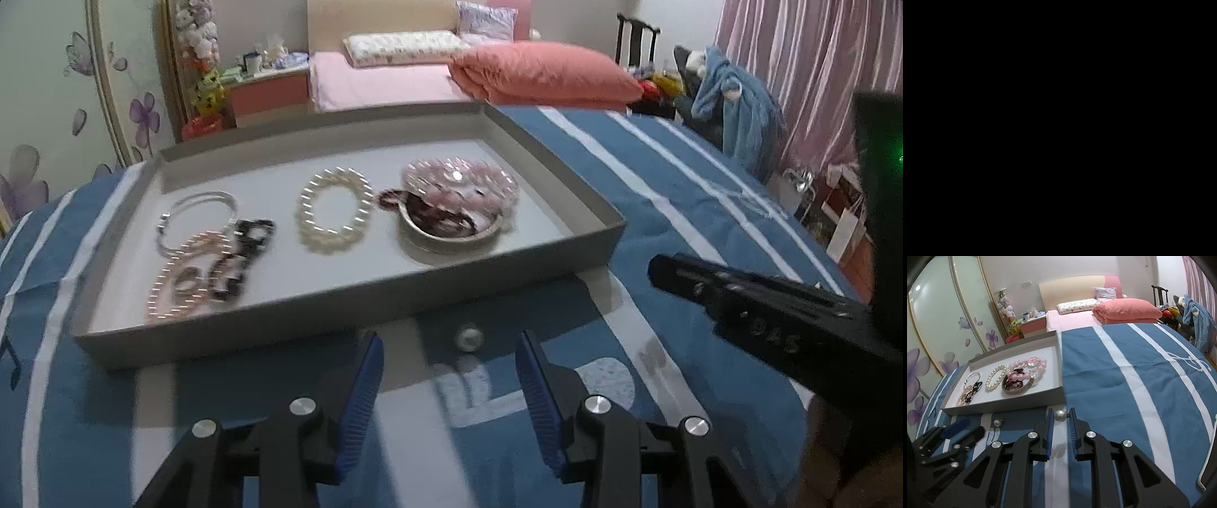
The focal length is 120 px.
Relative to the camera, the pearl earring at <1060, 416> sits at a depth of 0.12 metres.
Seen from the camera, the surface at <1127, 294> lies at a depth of 1.64 metres.
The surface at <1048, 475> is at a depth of 0.11 metres.
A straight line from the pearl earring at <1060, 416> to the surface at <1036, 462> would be 0.07 metres long.
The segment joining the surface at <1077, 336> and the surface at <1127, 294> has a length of 2.44 metres.
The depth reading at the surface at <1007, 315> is 1.68 metres.
